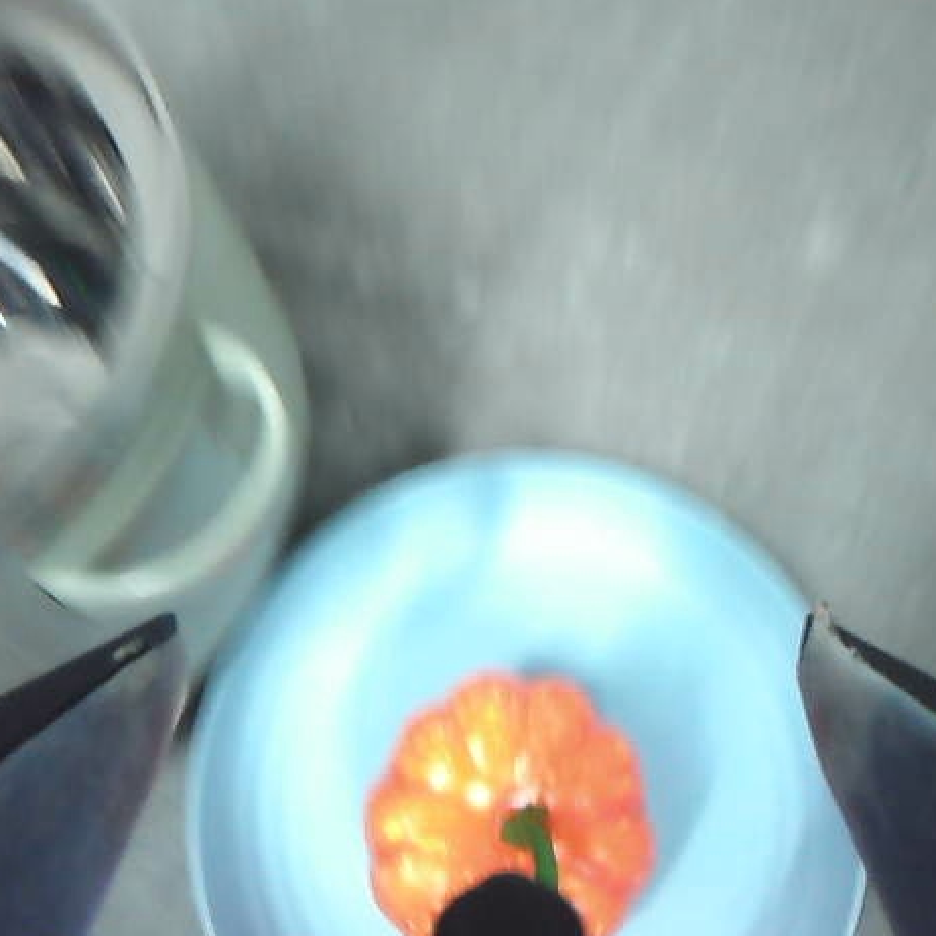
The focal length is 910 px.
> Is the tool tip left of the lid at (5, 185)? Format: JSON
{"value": false}
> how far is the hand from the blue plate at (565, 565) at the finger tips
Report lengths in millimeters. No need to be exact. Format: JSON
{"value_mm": 188}
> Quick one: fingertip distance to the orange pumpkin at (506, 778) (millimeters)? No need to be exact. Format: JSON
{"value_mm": 119}
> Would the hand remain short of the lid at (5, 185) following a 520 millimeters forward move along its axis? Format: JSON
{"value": false}
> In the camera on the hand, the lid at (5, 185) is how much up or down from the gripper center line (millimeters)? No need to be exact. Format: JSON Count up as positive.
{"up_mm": 46}
